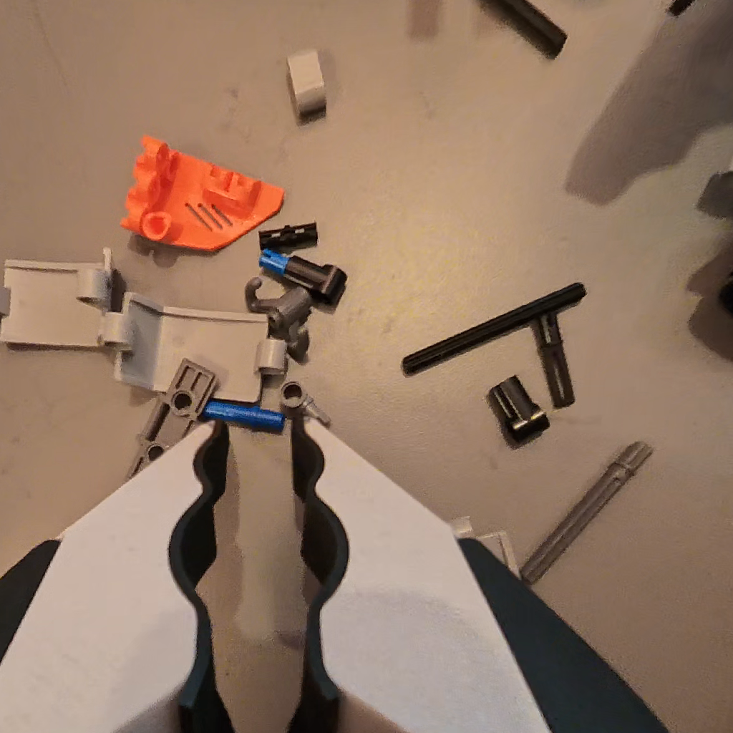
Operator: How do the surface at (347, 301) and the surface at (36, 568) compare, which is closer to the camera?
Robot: surface at (36, 568)
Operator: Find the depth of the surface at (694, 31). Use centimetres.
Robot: 18.0
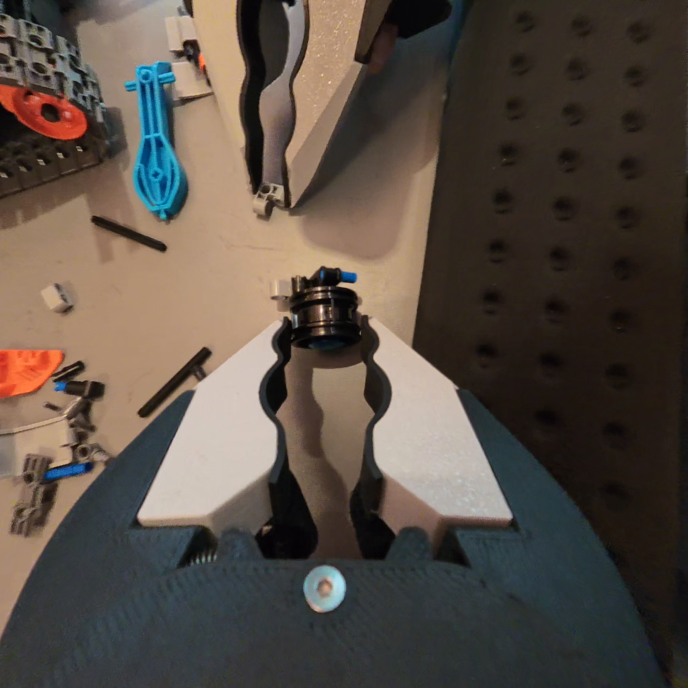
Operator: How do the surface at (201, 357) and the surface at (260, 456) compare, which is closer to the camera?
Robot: surface at (260, 456)
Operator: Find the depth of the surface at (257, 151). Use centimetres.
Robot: 15.7
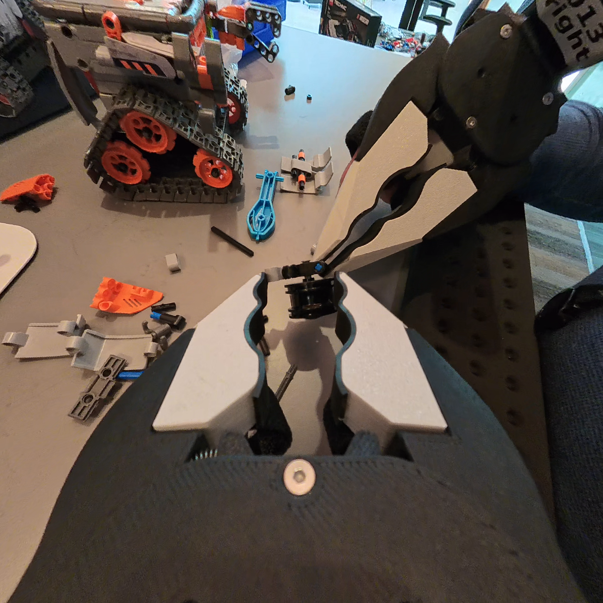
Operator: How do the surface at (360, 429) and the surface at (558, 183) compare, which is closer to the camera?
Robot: surface at (360, 429)
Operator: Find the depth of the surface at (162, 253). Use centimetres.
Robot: 21.3
